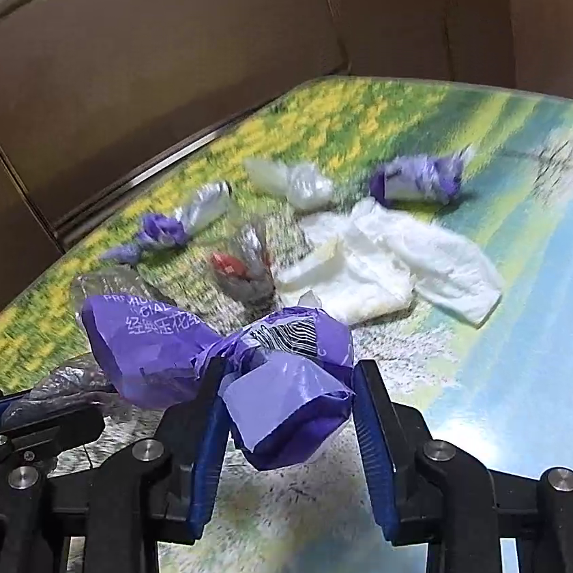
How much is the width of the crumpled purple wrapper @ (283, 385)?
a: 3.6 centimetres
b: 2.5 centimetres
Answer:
b
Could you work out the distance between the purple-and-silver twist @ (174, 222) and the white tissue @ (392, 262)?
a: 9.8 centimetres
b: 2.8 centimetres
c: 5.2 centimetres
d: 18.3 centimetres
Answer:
d
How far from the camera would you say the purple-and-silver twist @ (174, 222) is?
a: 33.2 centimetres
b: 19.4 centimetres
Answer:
a
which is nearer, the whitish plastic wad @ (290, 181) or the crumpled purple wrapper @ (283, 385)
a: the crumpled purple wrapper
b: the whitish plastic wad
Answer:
a
